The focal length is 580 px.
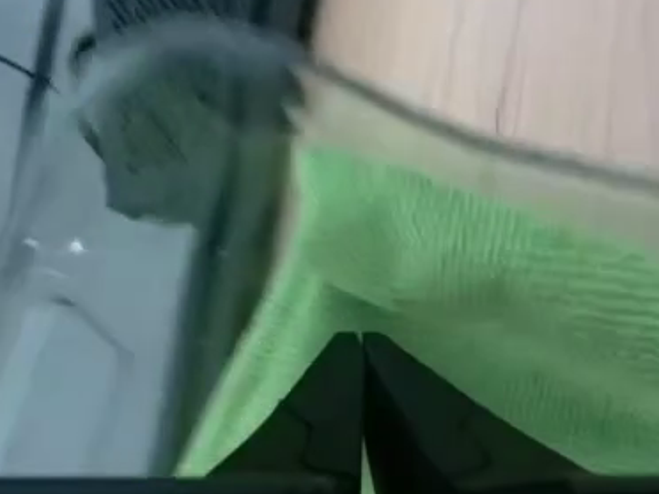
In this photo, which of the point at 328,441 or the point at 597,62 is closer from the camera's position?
the point at 328,441

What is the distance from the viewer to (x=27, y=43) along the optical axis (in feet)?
3.65

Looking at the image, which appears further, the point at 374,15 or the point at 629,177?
the point at 374,15

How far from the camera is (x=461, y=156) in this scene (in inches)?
6.55

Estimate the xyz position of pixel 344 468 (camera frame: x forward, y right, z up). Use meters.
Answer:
(0.060, 0.002, -0.023)

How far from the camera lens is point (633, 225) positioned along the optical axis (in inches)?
5.83

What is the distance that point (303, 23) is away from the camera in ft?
0.62

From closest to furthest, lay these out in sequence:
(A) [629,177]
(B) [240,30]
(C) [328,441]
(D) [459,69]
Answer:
(C) [328,441], (A) [629,177], (D) [459,69], (B) [240,30]

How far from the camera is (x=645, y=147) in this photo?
150 mm

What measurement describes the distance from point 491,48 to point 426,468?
0.14m

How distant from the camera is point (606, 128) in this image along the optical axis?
15.4 cm

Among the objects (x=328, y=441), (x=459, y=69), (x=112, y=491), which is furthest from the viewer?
(x=459, y=69)

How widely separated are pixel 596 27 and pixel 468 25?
34mm

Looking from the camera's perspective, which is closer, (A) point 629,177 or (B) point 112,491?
(B) point 112,491

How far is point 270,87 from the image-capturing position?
0.19 meters

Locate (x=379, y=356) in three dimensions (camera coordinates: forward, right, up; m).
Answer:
(0.093, 0.008, -0.018)

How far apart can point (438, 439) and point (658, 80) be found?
0.424 feet

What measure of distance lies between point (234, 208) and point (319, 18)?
0.222 feet

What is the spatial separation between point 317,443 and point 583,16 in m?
0.15

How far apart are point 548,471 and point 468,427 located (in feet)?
0.04

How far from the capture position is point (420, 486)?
2.67 inches

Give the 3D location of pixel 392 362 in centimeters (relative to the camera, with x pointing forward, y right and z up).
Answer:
(9.0, 1.0, -1.8)

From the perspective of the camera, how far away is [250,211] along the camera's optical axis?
7.38 inches
